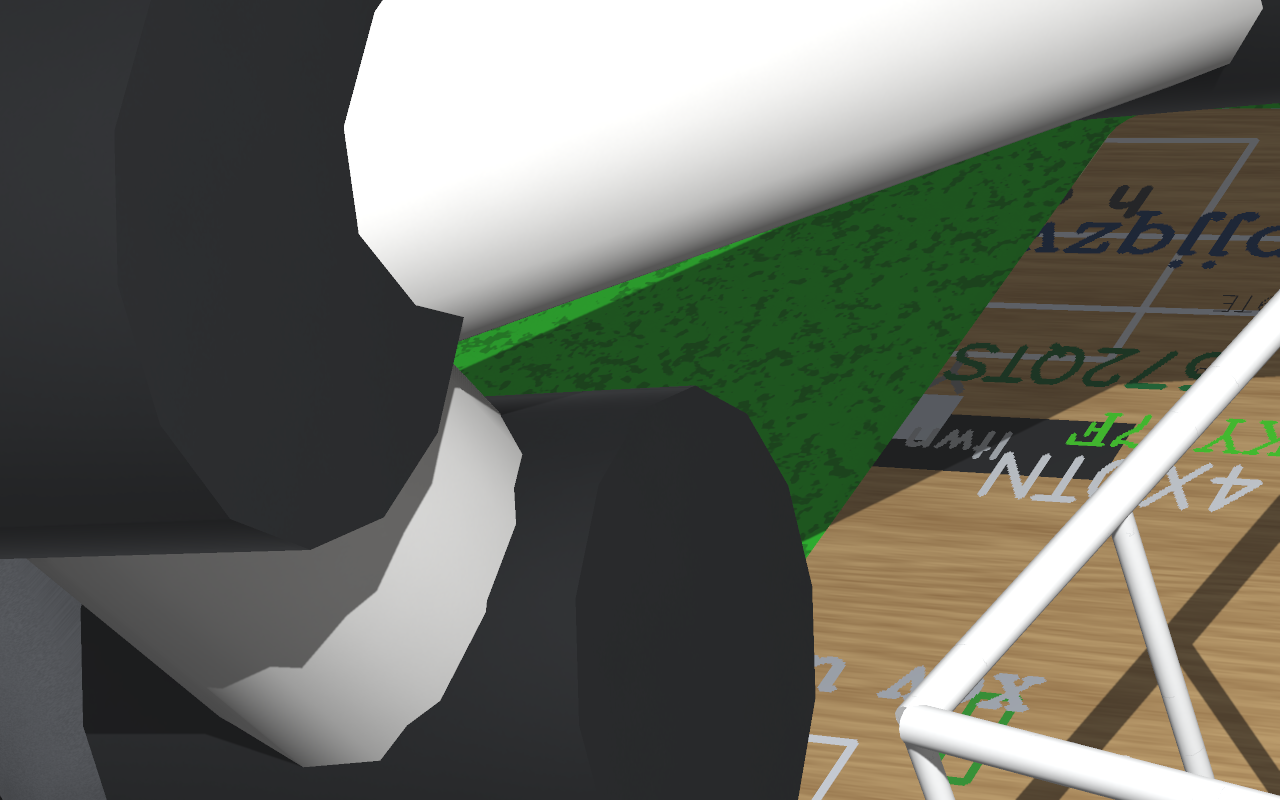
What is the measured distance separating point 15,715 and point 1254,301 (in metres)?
0.367

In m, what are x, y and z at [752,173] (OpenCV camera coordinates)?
(0.020, -0.041, 0.647)

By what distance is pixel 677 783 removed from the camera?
0.692m

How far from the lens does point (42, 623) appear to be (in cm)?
92.2

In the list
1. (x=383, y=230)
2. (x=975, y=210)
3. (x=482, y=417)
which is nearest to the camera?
(x=383, y=230)

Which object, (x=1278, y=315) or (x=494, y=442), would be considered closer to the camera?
(x=1278, y=315)

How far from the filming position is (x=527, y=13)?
2.028 feet

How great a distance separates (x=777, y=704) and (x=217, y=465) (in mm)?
202

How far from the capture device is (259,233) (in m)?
0.574

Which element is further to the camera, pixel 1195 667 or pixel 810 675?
pixel 1195 667

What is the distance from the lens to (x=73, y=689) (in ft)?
3.059

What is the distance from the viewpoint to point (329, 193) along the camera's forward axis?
0.592 metres

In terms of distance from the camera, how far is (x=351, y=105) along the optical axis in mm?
599

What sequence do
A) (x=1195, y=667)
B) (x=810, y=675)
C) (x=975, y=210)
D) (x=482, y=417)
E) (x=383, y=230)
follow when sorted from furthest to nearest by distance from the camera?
(x=975, y=210) → (x=1195, y=667) → (x=810, y=675) → (x=482, y=417) → (x=383, y=230)

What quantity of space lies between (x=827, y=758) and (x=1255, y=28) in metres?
0.274

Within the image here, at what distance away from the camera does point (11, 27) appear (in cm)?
56.2

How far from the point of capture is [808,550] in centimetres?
100.2

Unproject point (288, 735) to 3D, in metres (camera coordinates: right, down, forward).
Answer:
(-0.066, 0.063, 0.678)

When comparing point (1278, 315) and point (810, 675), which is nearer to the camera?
point (1278, 315)

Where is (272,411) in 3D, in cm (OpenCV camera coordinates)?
(-5.9, 0.2, 57.5)

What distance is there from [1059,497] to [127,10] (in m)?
0.477

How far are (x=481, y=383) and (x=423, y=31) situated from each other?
529mm

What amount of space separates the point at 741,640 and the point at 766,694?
1.5 centimetres
